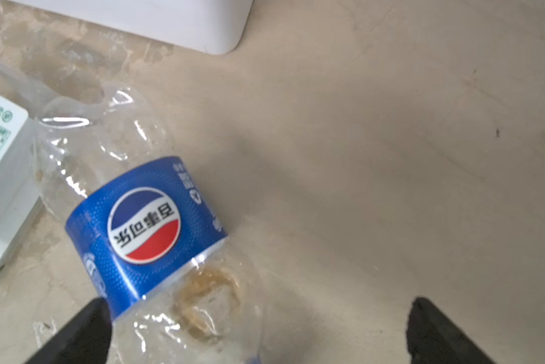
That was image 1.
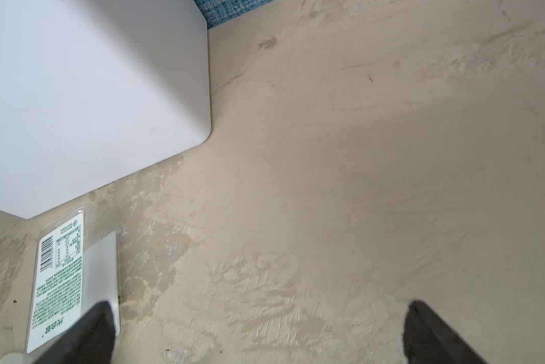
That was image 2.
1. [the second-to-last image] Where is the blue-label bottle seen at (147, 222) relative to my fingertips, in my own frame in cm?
left 4.1; up 0.0; forward 4.1
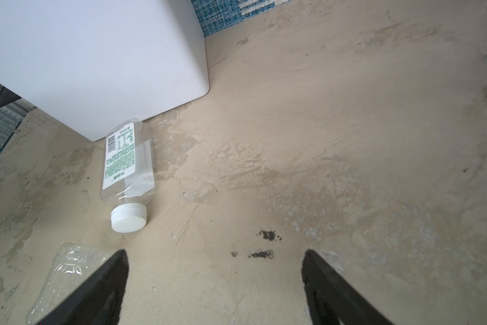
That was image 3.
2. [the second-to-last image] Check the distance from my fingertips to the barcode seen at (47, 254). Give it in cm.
28.6
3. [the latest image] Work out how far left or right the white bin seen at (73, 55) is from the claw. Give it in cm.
left 18.7
